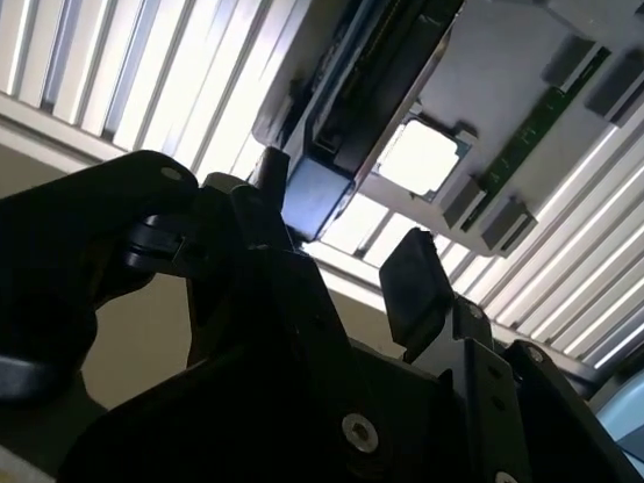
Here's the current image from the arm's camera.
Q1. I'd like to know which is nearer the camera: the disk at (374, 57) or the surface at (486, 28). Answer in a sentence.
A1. The disk at (374, 57) is closer to the camera.

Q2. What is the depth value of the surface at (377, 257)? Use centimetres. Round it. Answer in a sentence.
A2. It's about 36 centimeters away.

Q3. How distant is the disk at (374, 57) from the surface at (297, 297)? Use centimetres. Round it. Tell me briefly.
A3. About 9 centimeters apart.

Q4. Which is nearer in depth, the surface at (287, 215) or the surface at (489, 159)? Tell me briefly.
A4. the surface at (287, 215)

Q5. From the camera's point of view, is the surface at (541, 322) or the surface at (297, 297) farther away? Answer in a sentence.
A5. I think the surface at (541, 322).

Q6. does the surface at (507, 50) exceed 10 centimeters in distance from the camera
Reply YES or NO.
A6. YES.

